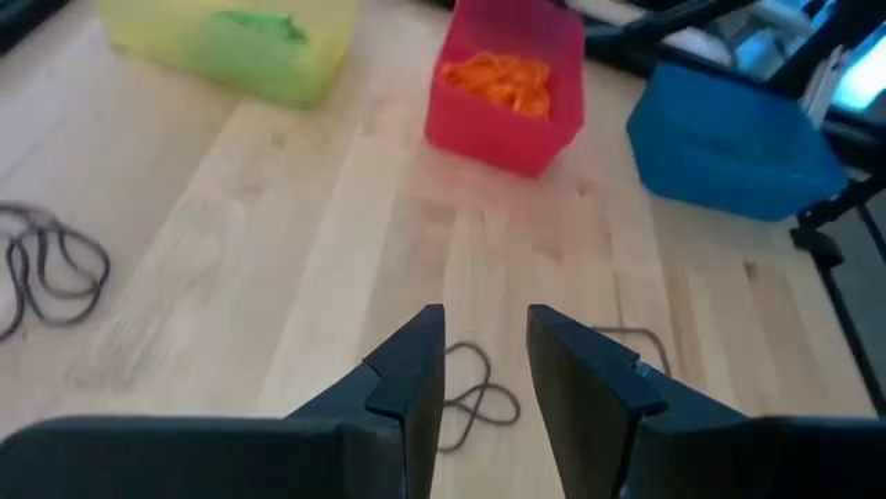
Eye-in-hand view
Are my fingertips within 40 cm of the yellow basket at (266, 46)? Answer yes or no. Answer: Yes
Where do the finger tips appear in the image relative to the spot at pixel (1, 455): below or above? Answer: Above
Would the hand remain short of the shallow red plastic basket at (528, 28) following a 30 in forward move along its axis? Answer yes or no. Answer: No
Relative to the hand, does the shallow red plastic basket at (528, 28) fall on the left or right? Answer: Right
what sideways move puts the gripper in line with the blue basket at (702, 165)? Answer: 21.7 cm right
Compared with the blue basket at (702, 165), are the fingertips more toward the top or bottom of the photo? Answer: Bottom
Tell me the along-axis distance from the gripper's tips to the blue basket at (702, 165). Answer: 30.5 cm
